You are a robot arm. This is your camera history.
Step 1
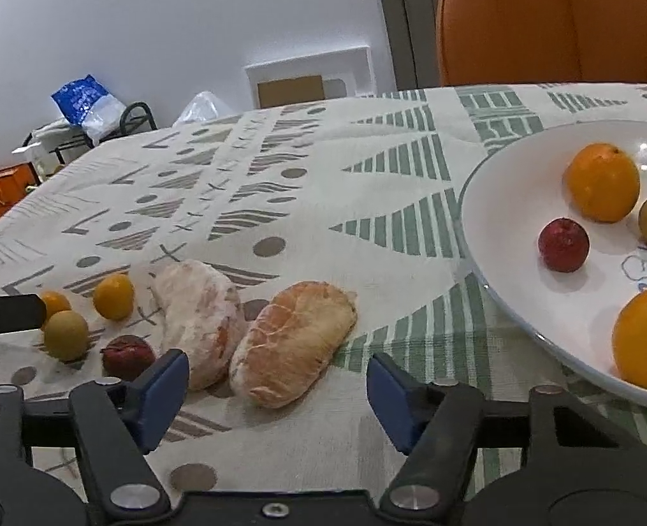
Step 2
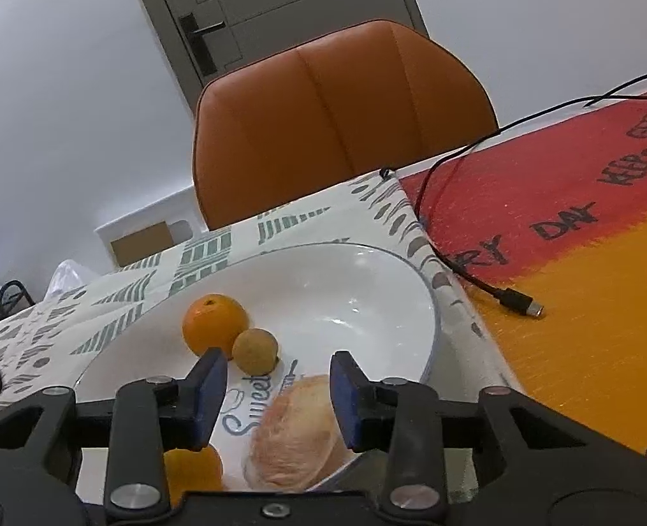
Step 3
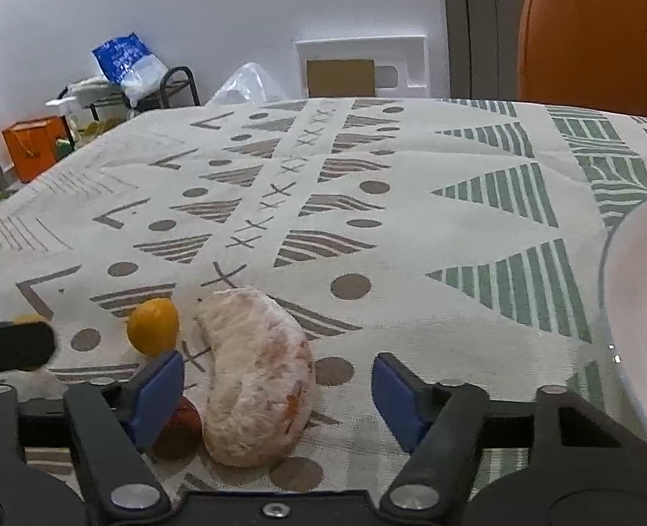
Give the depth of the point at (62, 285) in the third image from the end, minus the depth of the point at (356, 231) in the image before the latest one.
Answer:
-10.9 cm.
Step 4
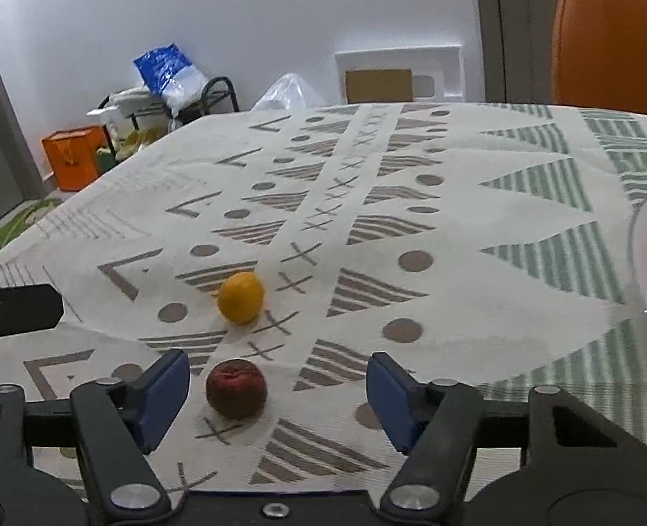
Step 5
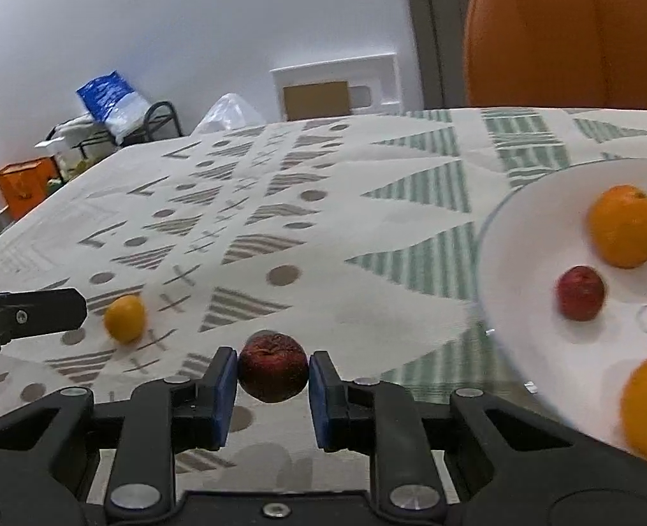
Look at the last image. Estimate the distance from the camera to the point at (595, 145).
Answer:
About 32.4 cm.
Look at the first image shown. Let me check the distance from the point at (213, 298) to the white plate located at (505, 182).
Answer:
About 15.5 cm.
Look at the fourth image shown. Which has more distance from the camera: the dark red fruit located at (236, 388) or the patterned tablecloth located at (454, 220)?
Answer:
The patterned tablecloth.
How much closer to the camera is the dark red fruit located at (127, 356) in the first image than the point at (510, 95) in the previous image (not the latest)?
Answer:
129.6 cm.
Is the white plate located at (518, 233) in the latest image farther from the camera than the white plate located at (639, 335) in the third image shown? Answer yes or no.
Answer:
Yes.
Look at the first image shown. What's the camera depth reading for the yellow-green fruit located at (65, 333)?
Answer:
About 21.9 cm.
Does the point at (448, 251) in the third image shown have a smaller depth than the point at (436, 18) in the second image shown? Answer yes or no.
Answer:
Yes.
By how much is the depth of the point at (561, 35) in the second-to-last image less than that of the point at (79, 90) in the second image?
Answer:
97.7 cm.
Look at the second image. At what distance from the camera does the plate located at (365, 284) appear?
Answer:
About 26.1 cm.
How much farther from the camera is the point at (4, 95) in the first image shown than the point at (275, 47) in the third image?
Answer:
25.7 cm.
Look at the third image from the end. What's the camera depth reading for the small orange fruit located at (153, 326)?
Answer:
About 20.1 cm.
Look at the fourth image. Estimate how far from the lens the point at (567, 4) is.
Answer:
About 50.7 cm.
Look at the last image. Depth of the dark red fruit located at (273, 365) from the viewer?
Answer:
About 12.6 cm.
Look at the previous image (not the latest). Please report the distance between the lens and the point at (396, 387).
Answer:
About 10.7 cm.
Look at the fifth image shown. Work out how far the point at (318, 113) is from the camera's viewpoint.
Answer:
About 166.8 cm.
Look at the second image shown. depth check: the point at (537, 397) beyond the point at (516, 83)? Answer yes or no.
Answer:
No.
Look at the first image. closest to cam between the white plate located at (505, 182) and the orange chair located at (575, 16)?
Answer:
The white plate.
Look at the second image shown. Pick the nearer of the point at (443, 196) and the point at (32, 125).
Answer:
The point at (443, 196).
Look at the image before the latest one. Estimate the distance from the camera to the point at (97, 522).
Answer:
About 5.0 cm.
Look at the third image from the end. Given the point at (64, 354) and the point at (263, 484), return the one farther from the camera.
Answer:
The point at (64, 354).
